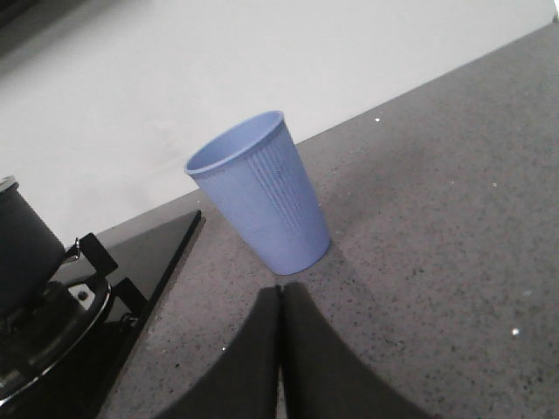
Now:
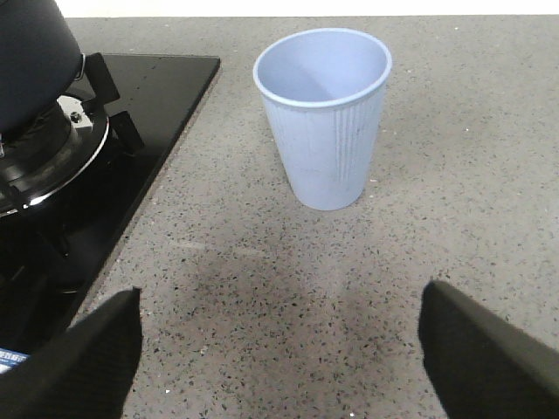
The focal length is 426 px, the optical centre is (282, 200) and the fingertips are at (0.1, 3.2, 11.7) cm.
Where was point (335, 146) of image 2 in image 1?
[266, 193]
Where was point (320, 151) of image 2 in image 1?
[257, 203]
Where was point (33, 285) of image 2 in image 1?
out of view
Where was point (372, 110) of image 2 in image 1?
[283, 152]
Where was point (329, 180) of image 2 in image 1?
[282, 232]
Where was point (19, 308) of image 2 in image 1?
out of view
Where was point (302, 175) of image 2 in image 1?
[258, 238]
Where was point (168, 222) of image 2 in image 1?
[162, 341]
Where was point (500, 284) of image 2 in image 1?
[472, 255]
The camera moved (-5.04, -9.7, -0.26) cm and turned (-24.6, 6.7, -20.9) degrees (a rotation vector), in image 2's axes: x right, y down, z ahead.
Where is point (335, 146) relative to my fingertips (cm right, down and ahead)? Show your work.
Match in image 1: (266, 193)
Lens distortion: small
Corrected for the turn = (266, 193) rotated by (24.6, -6.7, 20.9) degrees = (252, -17)
Parallax in y = -17 - 146 = -163 px
Pixels from centre = -17 - 200 = -217 px
Depth = (focal length × move down - pixels from centre × move ahead) / parallax = (426 × (-9.7) - (-217) × (-0.26)) / (-163) = (-4132.2 - 56.42) / (-163) = -4188.62 / (-163) = 25.7 cm
Right of the camera = (x - centre x) × depth / focal length = (335 - 282) × 25.7 / 426 = 3.2 cm
Down from the camera = (y - centre y) × depth / focal length = (146 - 200) × 25.7 / 426 = -3.3 cm
Offset = (right, down, depth) - fingertips = (3.2, -3.3, 25.7) - (0.1, 3.2, 11.7) = (3.1, -6.5, 14.0) cm
Is that point where the fingertips would close? no
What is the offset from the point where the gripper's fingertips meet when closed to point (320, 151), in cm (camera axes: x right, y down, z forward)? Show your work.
Match in image 1: (257, 203)
Lens distortion: small
Corrected for the turn = (257, 203) rotated by (24.6, -6.7, 20.9) degrees = (238, -9)
Parallax in y = -9 - 151 = -160 px
Pixels from centre = -9 - 200 = -209 px
Depth = (focal length × move down - pixels from centre × move ahead) / parallax = (426 × (-9.7) - (-209) × (-0.26)) / (-160) = (-4132.2 - 54.34) / (-160) = -4186.54 / (-160) = 26.2 cm
Right of the camera = (x - centre x) × depth / focal length = (320 - 282) × 26.2 / 426 = 2.3 cm
Down from the camera = (y - centre y) × depth / focal length = (151 - 200) × 26.2 / 426 = -3.0 cm
Offset = (right, down, depth) - fingertips = (2.3, -3.0, 26.2) - (0.1, 3.2, 11.7) = (2.2, -6.2, 14.5) cm
Is that point where the fingertips would close? no
